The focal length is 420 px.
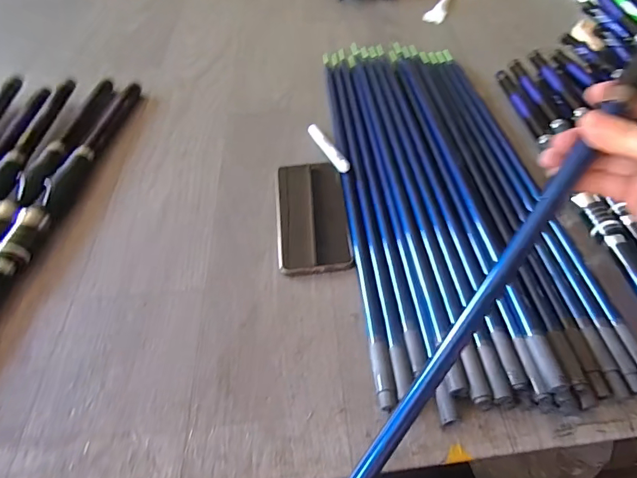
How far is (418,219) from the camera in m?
0.44

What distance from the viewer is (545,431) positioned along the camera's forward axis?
31.2cm

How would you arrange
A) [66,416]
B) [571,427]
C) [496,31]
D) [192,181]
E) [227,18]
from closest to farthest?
[571,427] < [66,416] < [192,181] < [496,31] < [227,18]

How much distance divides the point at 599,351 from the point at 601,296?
0.06 metres

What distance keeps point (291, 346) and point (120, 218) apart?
26.3 centimetres

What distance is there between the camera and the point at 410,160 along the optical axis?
508 mm

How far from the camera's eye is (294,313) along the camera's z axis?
40.1cm

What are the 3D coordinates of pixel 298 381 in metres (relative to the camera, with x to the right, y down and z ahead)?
(-0.016, 0.121, 0.356)

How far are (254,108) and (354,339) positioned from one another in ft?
1.36

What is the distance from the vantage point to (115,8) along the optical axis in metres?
0.90

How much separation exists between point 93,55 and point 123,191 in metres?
0.37

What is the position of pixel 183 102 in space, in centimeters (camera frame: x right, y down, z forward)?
(-20.4, -20.9, 66.0)

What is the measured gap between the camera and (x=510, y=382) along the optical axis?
0.31 m

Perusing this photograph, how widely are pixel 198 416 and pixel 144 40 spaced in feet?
2.35

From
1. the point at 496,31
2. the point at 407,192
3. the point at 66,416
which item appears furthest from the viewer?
the point at 496,31

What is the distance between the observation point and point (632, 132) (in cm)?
22.3

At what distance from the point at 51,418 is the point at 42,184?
0.28m

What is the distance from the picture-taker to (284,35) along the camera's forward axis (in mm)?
803

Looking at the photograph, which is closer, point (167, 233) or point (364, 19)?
point (167, 233)

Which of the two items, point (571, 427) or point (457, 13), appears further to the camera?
point (457, 13)

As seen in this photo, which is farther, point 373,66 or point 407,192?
point 373,66

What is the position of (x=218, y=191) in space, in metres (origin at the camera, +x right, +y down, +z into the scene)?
(-0.120, -0.058, 0.524)

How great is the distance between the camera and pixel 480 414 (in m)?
0.32
